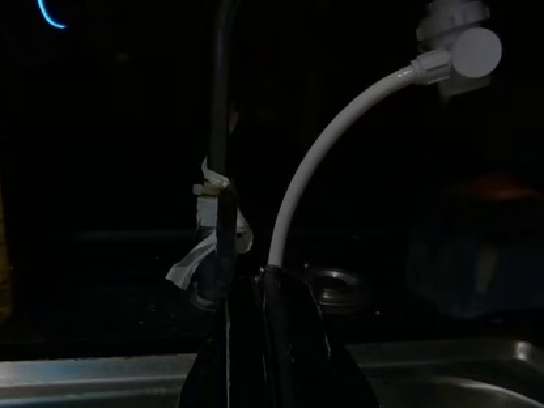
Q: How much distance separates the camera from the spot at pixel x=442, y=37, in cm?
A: About 33.4 centimeters from the camera.
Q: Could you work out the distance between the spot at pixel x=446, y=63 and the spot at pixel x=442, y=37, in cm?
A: Close to 2.2 centimeters.
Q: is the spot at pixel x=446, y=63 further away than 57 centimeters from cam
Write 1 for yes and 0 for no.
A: 0
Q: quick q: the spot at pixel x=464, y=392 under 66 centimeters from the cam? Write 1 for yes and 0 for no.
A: 1
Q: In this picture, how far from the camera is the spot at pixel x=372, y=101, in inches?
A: About 12.7 inches from the camera.
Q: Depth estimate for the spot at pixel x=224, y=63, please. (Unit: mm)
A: Estimated at 387 millimeters.
